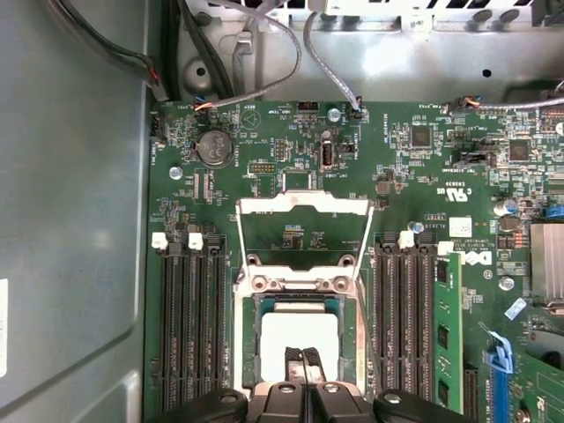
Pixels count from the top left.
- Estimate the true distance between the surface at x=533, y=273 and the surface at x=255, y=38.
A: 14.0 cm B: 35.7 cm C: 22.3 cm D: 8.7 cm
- C: 22.3 cm
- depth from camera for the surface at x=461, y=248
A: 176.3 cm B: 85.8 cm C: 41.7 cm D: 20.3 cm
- D: 20.3 cm
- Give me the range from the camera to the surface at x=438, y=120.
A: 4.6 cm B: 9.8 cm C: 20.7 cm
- C: 20.7 cm
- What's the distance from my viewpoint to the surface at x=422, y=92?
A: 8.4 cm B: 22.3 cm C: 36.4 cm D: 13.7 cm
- B: 22.3 cm
